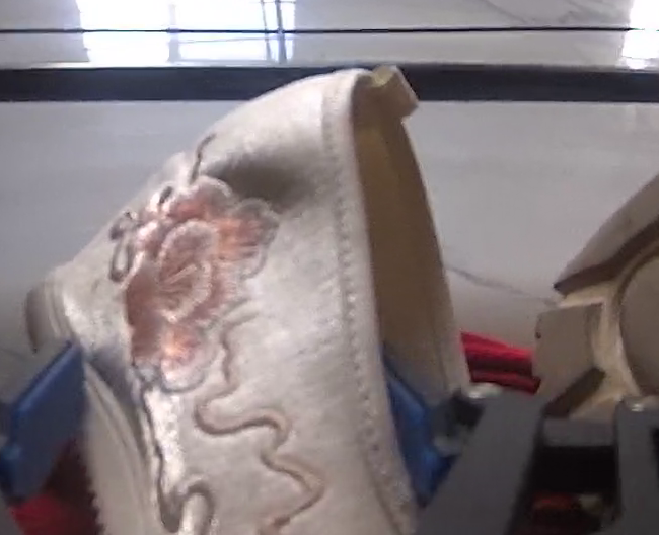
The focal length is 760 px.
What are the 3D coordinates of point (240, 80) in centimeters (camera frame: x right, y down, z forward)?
(-3.3, -7.1, 27.9)

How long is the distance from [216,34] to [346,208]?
0.859 feet

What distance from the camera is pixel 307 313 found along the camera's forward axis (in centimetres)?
14.2

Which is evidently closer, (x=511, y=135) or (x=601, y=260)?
(x=601, y=260)

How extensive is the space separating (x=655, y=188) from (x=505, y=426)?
5.57 inches

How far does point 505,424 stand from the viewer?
3.71 inches

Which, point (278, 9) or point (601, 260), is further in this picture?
point (278, 9)

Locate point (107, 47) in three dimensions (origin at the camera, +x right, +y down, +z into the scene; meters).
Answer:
(-0.114, -0.114, 0.367)

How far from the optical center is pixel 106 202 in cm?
30.1

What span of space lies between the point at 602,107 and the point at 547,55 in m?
0.046

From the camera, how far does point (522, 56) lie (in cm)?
38.9

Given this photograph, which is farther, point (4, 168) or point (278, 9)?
point (278, 9)

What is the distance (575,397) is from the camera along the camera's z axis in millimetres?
200

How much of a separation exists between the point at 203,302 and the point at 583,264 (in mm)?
124

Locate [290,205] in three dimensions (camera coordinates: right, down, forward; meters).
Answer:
(-0.008, -0.013, 0.154)

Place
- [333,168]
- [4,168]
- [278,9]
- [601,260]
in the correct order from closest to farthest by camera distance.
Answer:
[333,168] → [601,260] → [4,168] → [278,9]

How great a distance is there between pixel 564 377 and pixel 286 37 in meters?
0.247

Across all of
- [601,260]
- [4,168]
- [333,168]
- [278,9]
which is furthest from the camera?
[278,9]

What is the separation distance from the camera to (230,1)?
15.74 inches

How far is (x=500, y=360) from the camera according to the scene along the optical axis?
21.8 cm

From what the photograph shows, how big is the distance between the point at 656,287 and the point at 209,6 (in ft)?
0.974

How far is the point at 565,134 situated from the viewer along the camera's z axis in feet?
1.159

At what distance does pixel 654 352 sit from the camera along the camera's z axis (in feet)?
0.601
